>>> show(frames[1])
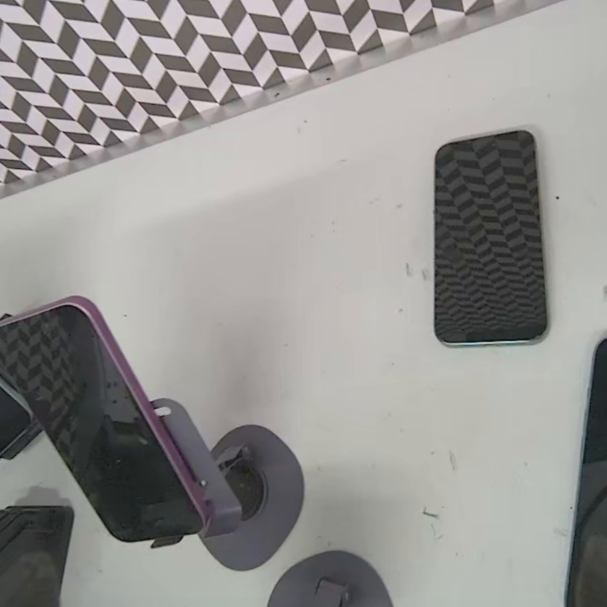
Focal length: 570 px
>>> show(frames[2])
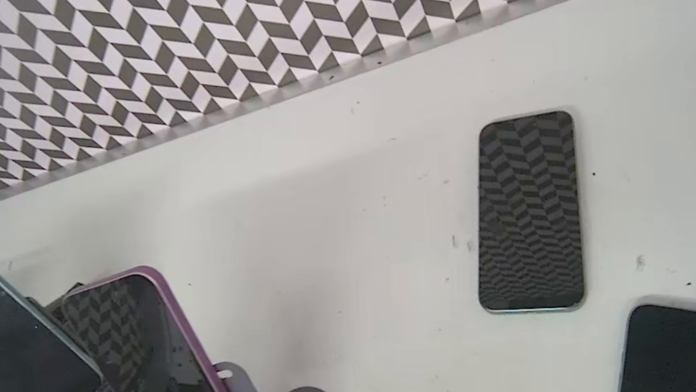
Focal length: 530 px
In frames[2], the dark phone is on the right.
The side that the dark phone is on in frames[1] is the right.
